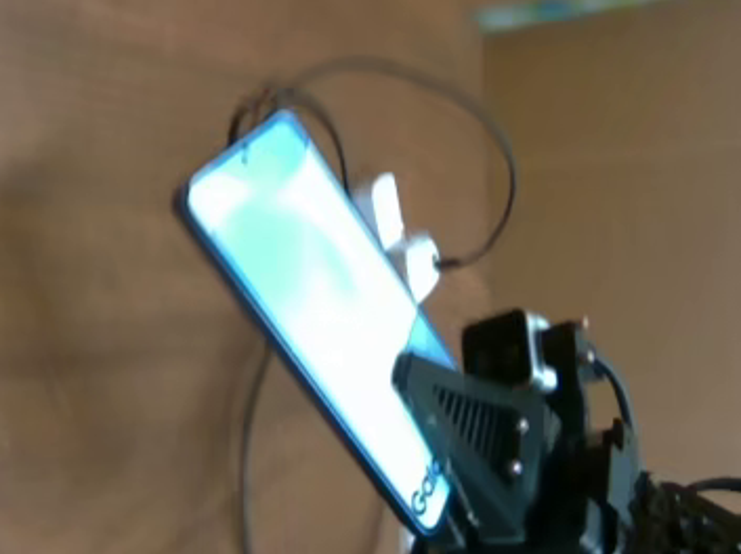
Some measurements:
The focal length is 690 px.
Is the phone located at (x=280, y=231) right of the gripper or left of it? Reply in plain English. Relative to my fingers, the phone located at (x=280, y=231) is on my left.
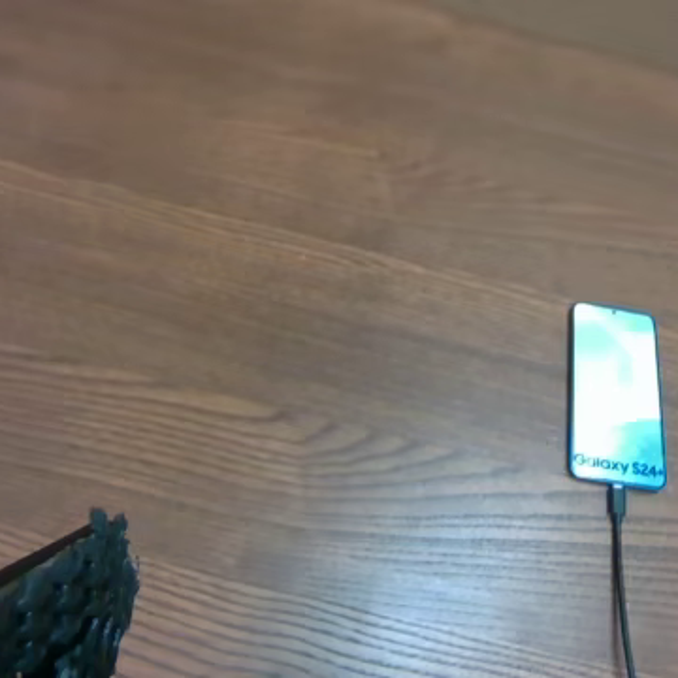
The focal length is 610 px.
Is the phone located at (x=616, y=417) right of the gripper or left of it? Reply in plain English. Relative to my fingers, the phone located at (x=616, y=417) is on my right.
